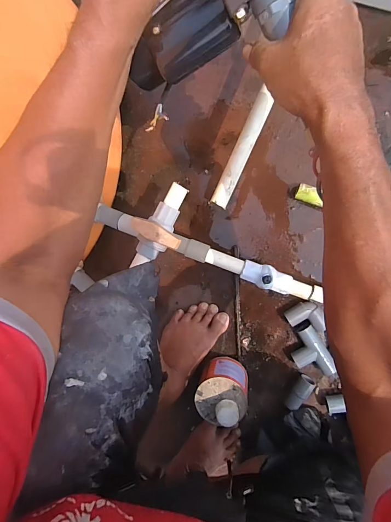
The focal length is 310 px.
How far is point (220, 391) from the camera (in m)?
0.582
